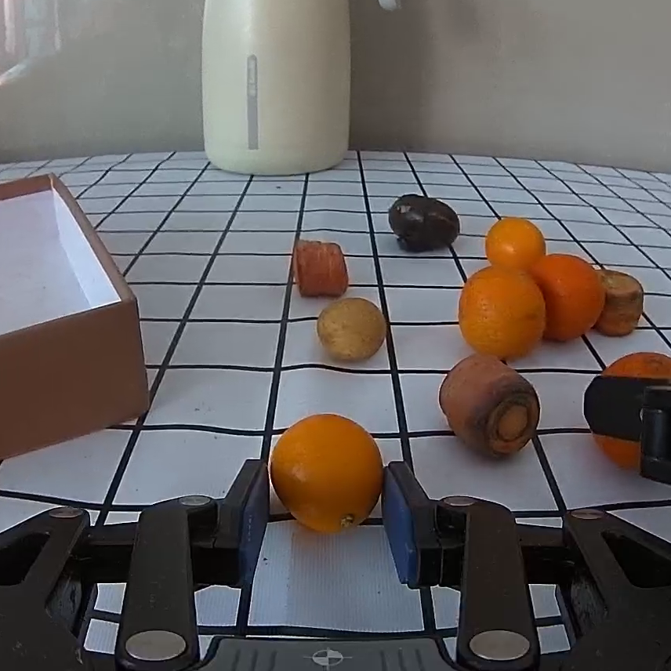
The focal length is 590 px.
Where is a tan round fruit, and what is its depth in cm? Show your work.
Pixel: (348, 326)
Edge pixels: (316, 329), (386, 329)
Size in pixels = 386 − 316 = 70 px
Real size ≈ 2.8 cm
Distance from the camera = focal length × real size / size in pixels = 590 × 2.8 / 70 = 23.6 cm
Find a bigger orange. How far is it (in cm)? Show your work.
Pixel: (326, 464)
Edge pixels: (292, 425), (364, 518)
Size in pixels = √((364 − 292)² + (518 − 425)²) = 118 px
Real size ≈ 3.0 cm
Distance from the camera = focal length × real size / size in pixels = 590 × 3.0 / 118 = 15.0 cm
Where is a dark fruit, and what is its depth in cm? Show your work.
Pixel: (426, 223)
Edge pixels: (389, 223), (459, 223)
Size in pixels = 459 − 389 = 70 px
Real size ≈ 4.2 cm
Distance from the camera = focal length × real size / size in pixels = 590 × 4.2 / 70 = 35.4 cm
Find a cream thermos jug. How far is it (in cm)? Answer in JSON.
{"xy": [278, 15], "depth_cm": 42.3}
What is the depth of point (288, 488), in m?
0.14
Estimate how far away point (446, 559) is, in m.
0.10
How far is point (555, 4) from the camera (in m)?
0.52
